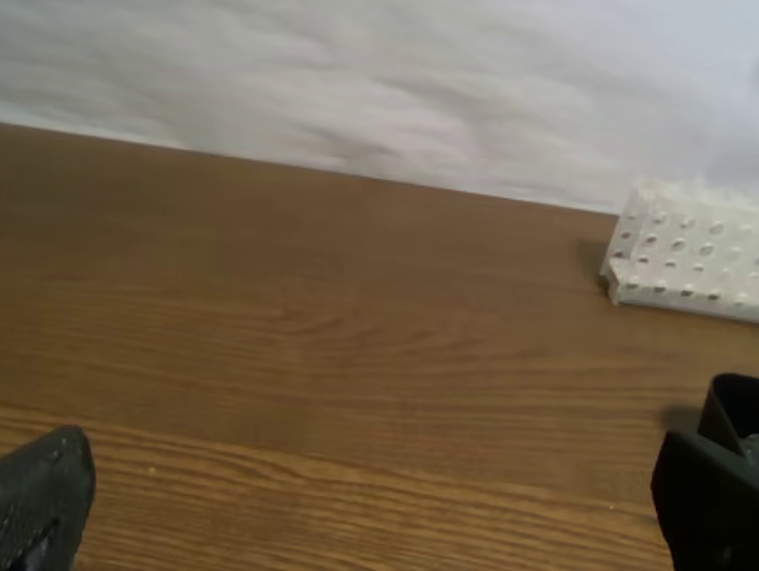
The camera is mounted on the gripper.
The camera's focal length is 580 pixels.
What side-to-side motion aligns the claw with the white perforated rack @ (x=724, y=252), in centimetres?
right by 25.5
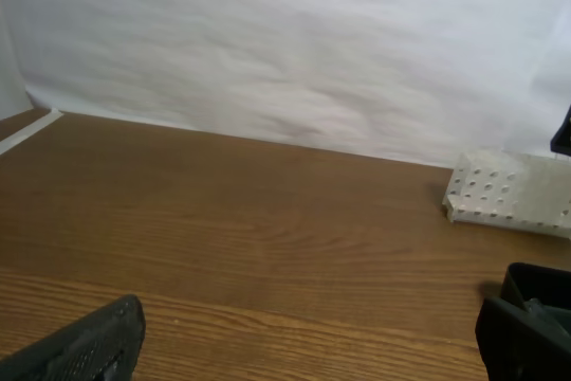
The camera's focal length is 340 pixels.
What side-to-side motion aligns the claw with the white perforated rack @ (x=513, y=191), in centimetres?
right by 24.9
